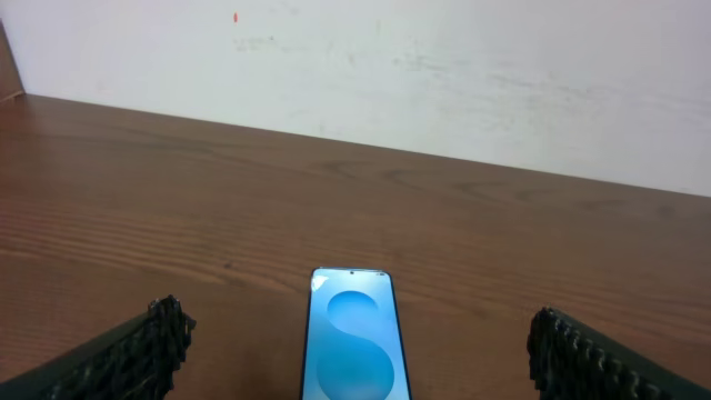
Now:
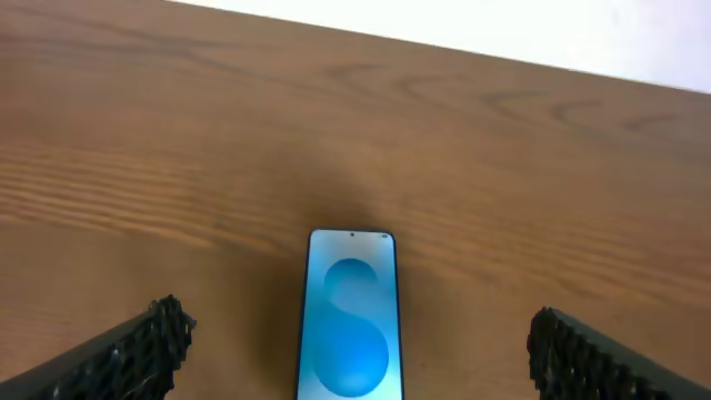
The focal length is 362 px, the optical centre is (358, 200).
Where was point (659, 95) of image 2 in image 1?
[604, 187]
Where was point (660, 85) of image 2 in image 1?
[603, 181]
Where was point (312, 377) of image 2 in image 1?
[316, 388]
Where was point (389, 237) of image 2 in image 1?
[386, 275]
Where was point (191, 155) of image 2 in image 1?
[206, 215]
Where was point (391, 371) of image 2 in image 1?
[397, 387]
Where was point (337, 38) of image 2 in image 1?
[332, 145]
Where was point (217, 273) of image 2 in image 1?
[222, 303]
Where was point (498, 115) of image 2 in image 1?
[472, 196]
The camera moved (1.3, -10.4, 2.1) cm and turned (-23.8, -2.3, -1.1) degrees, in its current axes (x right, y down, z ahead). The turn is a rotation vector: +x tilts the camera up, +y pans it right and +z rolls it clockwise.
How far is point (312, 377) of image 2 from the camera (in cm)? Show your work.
Match in image 1: (316, 388)
Lens distortion: small
Without the rotation = (316, 388) rotated by (23.8, 2.3, 1.1) degrees = (333, 222)
Disparity in y = 222 - 377 = -155 px
Pixels from centre = 222 - 200 = 22 px
Depth = (focal length * move down - pixels from centre * move ahead) / disparity = (362 * (-10.4) - 22 * 2.1) / (-155) = (-3764.8 - 46.2) / (-155) = -3811 / (-155) = 24.6 cm
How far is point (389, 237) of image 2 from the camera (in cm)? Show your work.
Match in image 1: (386, 275)
Lens distortion: small
Without the rotation = (386, 275) rotated by (23.8, 2.3, 1.1) degrees = (401, 123)
Disparity in y = 123 - 237 = -114 px
Pixels from centre = 123 - 200 = -77 px
Depth = (focal length * move down - pixels from centre * move ahead) / disparity = (362 * (-10.4) - (-77) * 2.1) / (-114) = (-3764.8 - (-161.7)) / (-114) = -3603.1 / (-114) = 31.6 cm
